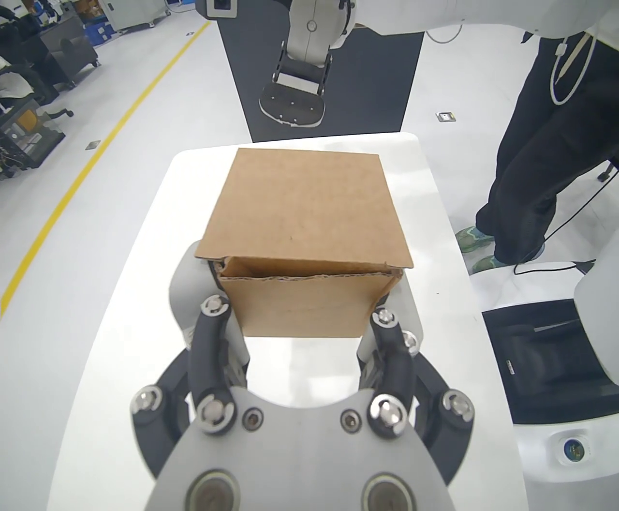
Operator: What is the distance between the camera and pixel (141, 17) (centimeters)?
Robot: 371.0
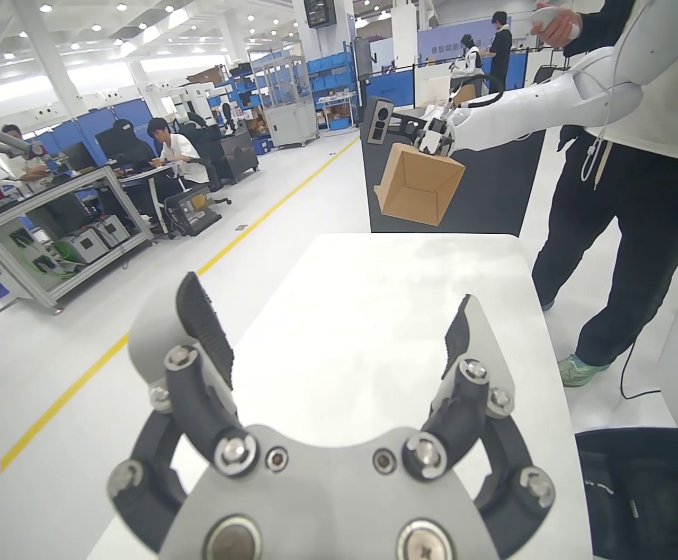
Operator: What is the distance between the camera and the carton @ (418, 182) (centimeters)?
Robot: 32.0
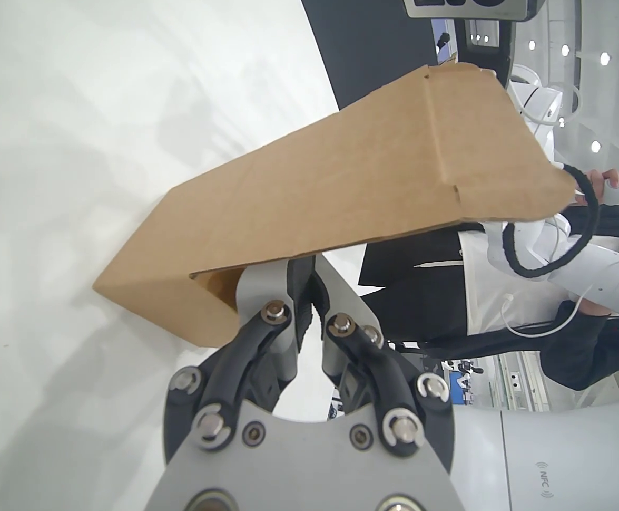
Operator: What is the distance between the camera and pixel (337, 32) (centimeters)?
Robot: 84.0
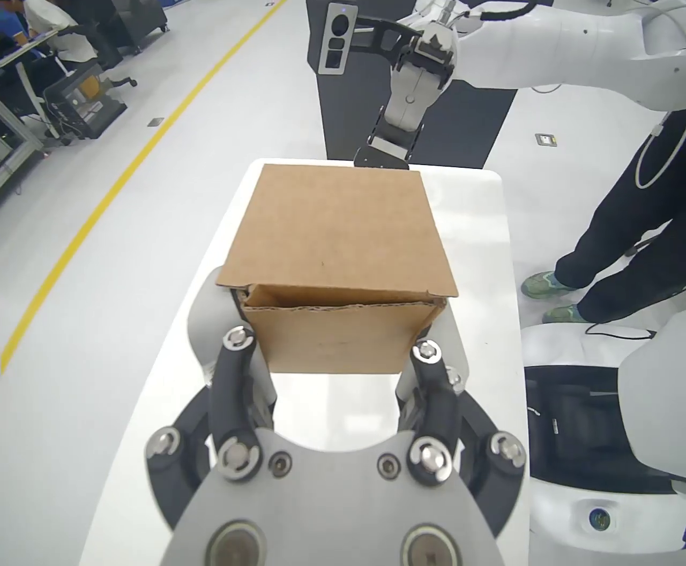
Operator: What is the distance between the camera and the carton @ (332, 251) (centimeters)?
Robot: 9.6
